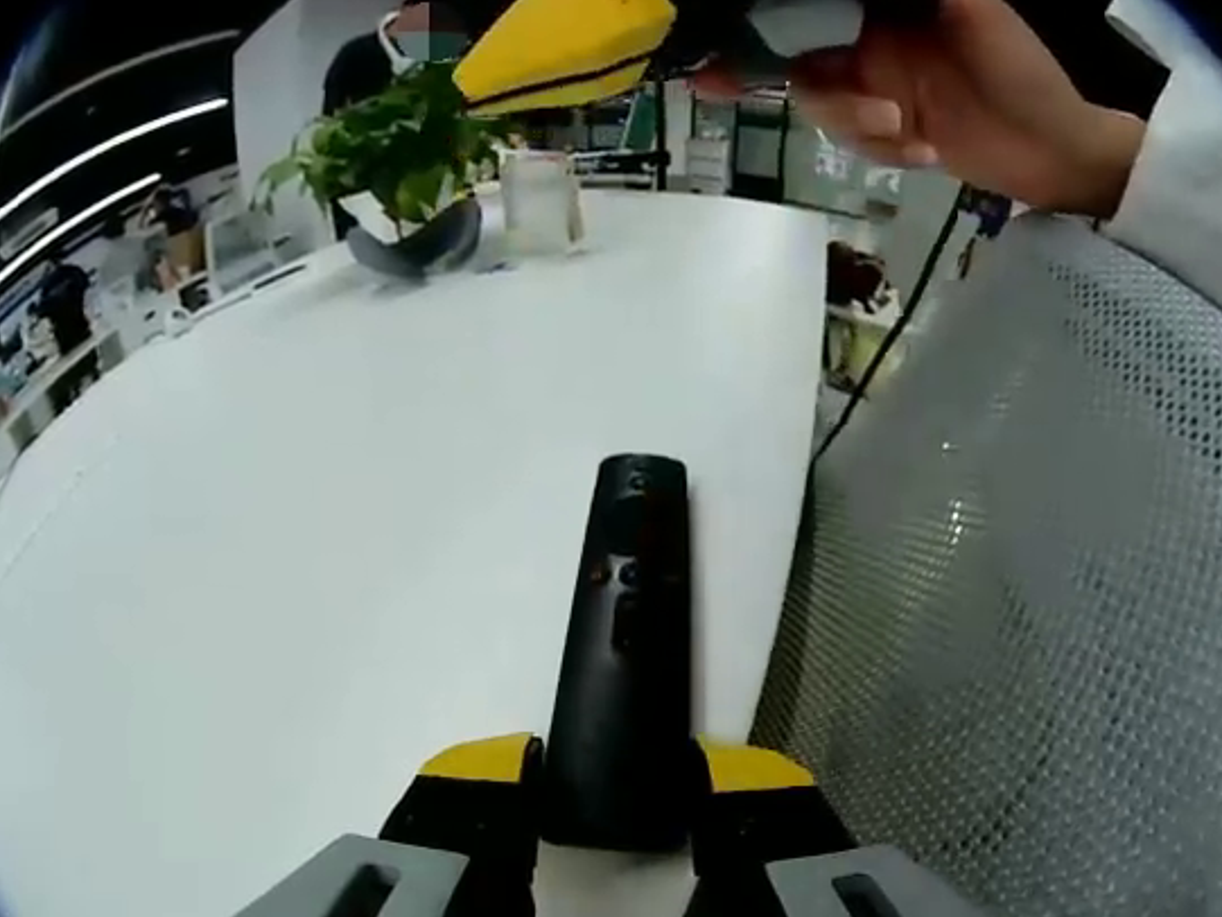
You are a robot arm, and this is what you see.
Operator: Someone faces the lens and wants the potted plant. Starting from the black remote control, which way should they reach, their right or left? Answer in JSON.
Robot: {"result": "right"}
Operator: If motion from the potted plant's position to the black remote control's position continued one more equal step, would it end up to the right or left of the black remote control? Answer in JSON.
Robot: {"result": "right"}
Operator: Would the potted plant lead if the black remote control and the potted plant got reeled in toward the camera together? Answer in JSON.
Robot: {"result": "no"}
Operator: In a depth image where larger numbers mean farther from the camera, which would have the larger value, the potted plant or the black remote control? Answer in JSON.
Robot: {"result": "the potted plant"}
